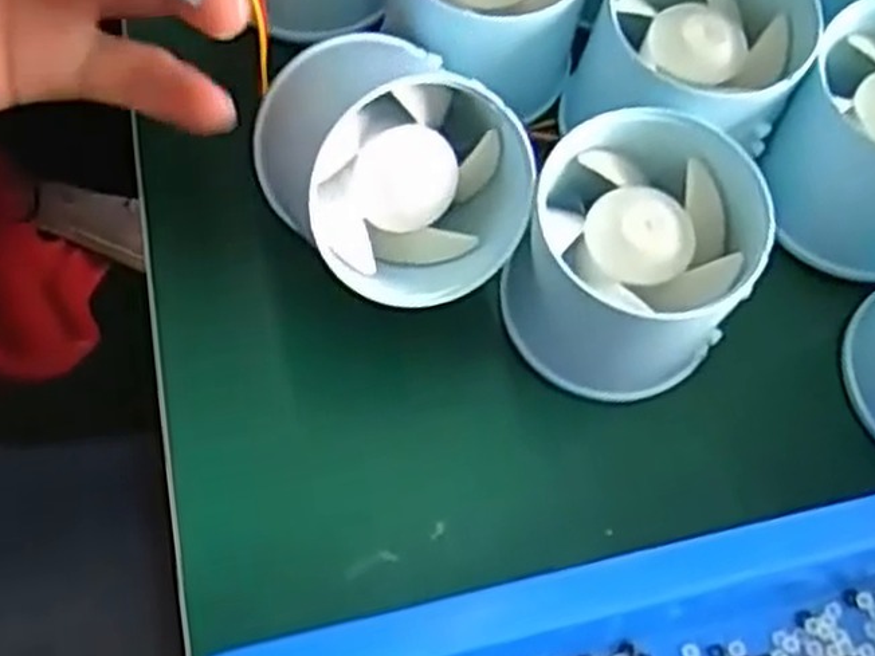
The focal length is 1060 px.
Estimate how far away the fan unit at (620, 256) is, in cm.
25.1
